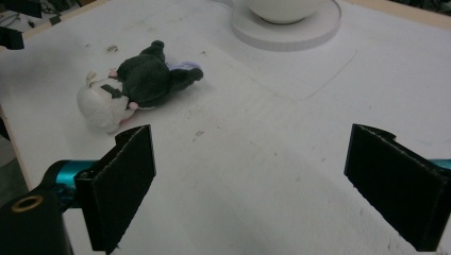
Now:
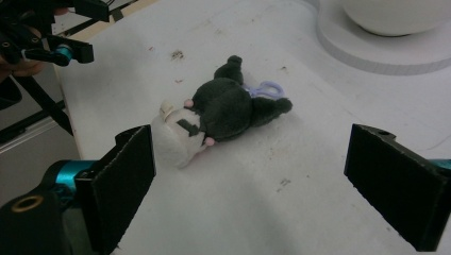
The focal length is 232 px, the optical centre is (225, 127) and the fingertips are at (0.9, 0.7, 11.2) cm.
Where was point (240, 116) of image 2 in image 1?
[158, 81]
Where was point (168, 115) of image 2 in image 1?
[92, 81]
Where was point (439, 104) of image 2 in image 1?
[316, 69]
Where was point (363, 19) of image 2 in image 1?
[263, 12]
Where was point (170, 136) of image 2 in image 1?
[94, 98]
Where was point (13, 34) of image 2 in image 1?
out of view
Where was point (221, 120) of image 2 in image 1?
[141, 84]
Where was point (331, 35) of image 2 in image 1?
[240, 25]
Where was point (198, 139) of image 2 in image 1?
[121, 102]
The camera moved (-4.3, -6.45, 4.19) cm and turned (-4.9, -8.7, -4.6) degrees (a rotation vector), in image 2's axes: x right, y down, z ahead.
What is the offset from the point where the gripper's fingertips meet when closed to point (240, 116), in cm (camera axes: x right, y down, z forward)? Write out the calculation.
Match in image 1: (158, 81)
Lens distortion: small
With the camera's turn undone = (158, 81) rotated by (4.9, 8.7, 4.6) degrees = (198, 58)
Disparity in y = 58 - 116 = -58 px
Pixels from centre = 58 - 127 = -69 px
Depth = (focal length * move down - pixels from centre * move ahead) / disparity = (232 * (-6.45) - (-69) * 4.19) / (-58) = (-1496.4 - (-289.11)) / (-58) = -1207.29 / (-58) = 20.8 cm
Right of the camera = (x - centre x) * depth / focal length = (240 - 225) * 20.8 / 232 = 1.3 cm
Down from the camera = (y - centre y) * depth / focal length = (116 - 127) * 20.8 / 232 = -1.0 cm
Offset = (right, down, depth) - fingertips = (1.3, -1.0, 20.8) - (0.9, 0.7, 11.2) = (0.4, -1.7, 9.6) cm
Would the fingertips close on that exact spot? no
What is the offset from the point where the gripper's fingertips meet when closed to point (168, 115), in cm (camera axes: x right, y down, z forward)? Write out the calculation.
Match in image 1: (92, 81)
Lens distortion: small
With the camera's turn undone = (92, 81) rotated by (4.9, 8.7, 4.6) degrees = (138, 55)
Disparity in y = 55 - 115 = -60 px
Pixels from centre = 55 - 127 = -72 px
Depth = (focal length * move down - pixels from centre * move ahead) / disparity = (232 * (-6.45) - (-72) * 4.19) / (-60) = (-1496.4 - (-301.68)) / (-60) = -1194.72 / (-60) = 19.9 cm
Right of the camera = (x - centre x) * depth / focal length = (168 - 225) * 19.9 / 232 = -4.9 cm
Down from the camera = (y - centre y) * depth / focal length = (115 - 127) * 19.9 / 232 = -1.0 cm
Offset = (right, down, depth) - fingertips = (-4.9, -1.0, 19.9) - (0.9, 0.7, 11.2) = (-5.8, -1.7, 8.7) cm
Would the fingertips close on that exact spot? no
